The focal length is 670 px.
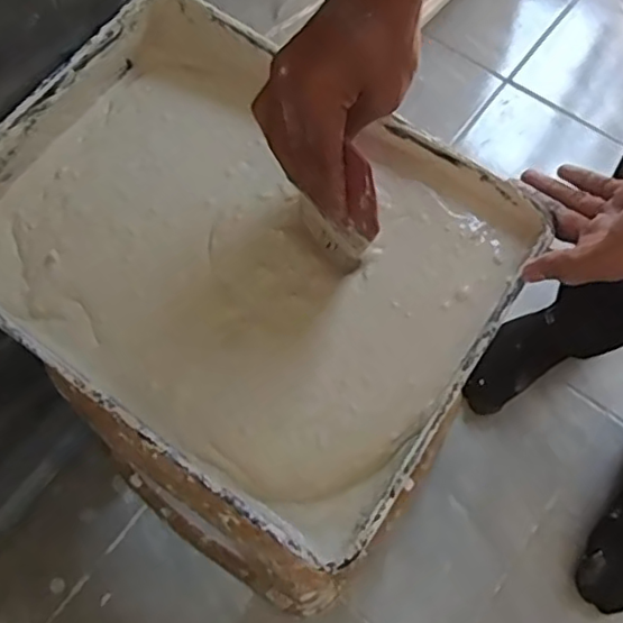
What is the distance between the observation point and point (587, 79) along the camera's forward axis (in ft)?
3.498

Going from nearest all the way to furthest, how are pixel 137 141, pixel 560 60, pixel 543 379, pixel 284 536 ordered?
pixel 284 536 < pixel 137 141 < pixel 543 379 < pixel 560 60

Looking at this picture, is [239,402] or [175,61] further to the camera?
[175,61]

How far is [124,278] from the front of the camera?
0.459 m

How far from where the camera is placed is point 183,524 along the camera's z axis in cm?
73.8

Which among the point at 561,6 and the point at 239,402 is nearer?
the point at 239,402

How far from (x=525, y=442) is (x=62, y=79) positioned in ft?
2.345

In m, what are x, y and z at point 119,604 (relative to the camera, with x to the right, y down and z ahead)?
(-0.233, 0.353, 0.838)

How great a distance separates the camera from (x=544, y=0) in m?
1.169

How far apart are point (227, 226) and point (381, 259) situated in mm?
112

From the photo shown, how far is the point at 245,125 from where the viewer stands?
1.658 ft

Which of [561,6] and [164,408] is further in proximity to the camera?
[561,6]

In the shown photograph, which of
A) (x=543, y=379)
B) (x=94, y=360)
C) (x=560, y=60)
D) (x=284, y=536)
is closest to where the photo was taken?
(x=284, y=536)

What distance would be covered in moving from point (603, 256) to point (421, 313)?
4.74 inches

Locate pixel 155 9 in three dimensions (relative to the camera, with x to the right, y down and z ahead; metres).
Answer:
(-0.121, -0.234, 0.502)

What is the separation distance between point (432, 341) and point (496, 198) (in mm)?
116

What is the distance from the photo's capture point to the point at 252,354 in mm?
437

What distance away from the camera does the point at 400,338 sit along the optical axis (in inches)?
17.09

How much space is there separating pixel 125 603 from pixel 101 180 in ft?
1.882

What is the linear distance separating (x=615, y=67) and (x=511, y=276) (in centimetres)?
80.2

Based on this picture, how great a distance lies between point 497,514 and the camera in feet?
2.839

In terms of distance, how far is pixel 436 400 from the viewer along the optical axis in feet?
1.371

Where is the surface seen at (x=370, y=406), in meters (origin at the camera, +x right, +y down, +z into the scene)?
(0.036, 0.058, 0.419)
